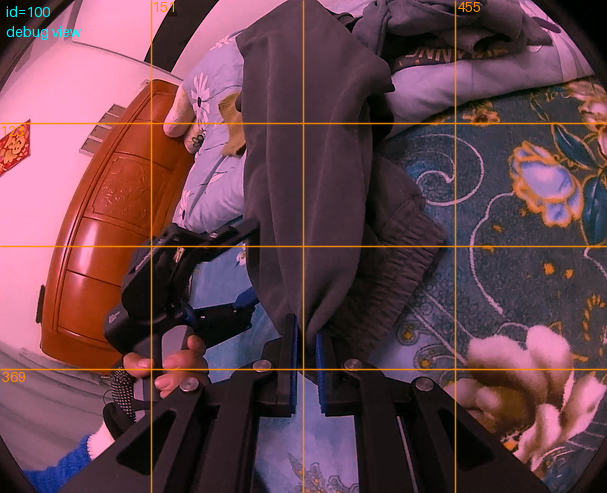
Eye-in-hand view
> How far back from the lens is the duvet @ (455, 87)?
Approx. 15.6 cm.
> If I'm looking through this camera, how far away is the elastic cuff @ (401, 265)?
Approx. 15.8 cm.
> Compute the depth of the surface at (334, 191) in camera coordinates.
Approx. 13.0 cm.
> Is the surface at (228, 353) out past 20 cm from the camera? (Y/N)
Y.
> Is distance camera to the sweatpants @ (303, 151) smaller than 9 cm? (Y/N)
N.
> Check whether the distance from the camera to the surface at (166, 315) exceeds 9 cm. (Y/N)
Y.
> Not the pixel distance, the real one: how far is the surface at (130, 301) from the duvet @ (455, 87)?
Approx. 37.8 cm.
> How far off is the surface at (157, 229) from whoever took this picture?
Approx. 100.0 cm.
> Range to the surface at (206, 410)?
Approx. 6.1 cm.
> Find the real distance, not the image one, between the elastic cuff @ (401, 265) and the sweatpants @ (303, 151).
Approx. 10.5 cm.
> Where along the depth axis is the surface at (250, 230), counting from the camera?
Approx. 19.1 cm.
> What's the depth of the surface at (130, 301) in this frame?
Approx. 15.6 cm.
